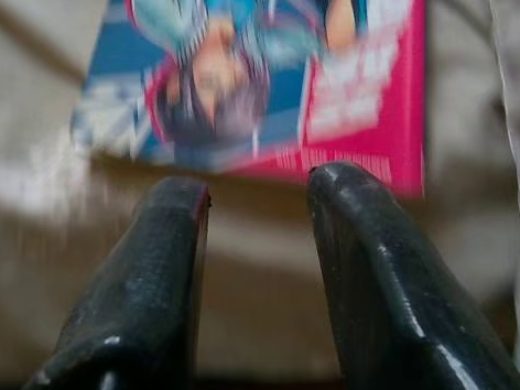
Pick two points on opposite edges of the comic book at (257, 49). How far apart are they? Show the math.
Actual size ≈ 15.0 cm
Opposite edges: (95, 49), (423, 49)
Apparent size = 423 - 95 = 328 px
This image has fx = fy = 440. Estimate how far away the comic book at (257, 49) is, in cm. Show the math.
Distance = focal length × actual size / apparent size = 440 × 15.0 / 328 = 20.1 cm
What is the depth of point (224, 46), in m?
0.202
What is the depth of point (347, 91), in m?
0.190
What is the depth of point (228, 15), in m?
0.206
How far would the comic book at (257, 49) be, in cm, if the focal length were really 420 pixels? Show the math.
Distance = focal length × actual size / apparent size = 420 × 15.0 / 328 = 19.2 cm
